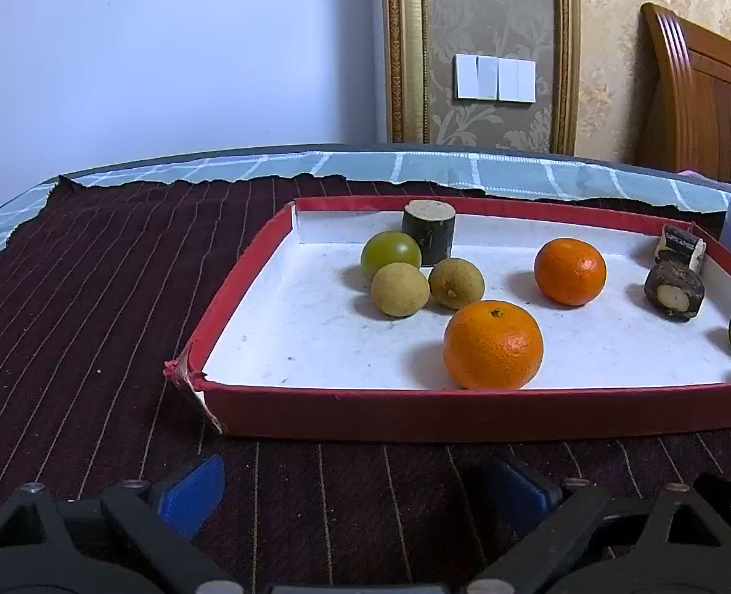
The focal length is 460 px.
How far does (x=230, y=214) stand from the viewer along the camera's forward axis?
1.291ft

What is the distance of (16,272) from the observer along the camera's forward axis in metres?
0.334

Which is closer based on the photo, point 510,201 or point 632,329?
point 632,329

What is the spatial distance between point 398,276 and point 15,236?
45.6 centimetres

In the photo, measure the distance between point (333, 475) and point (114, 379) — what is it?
0.421ft

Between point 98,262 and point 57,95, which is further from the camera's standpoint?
point 57,95

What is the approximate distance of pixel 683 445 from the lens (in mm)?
158

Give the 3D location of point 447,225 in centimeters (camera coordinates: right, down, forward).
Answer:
(5.0, -4.4, 28.0)

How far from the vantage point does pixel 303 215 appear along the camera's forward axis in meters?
0.315

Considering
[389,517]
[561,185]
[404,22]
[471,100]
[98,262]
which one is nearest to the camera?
[389,517]

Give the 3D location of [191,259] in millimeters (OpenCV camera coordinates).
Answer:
(-128, -29, 324)

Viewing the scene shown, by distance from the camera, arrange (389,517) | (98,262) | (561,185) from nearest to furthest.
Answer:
(389,517), (98,262), (561,185)

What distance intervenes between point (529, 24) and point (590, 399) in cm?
88.9

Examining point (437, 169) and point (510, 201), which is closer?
point (510, 201)

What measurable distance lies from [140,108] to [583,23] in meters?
0.966

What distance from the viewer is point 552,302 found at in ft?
0.833

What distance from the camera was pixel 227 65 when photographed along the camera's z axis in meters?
0.810

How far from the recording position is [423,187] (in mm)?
426

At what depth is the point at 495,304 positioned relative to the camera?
0.188m

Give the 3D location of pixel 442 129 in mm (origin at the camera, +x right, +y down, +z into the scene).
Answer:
(149, -329, 852)

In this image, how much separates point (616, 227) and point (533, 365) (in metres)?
0.193

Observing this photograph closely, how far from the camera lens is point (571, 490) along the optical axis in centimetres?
9.0

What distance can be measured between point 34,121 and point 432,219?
0.961 meters
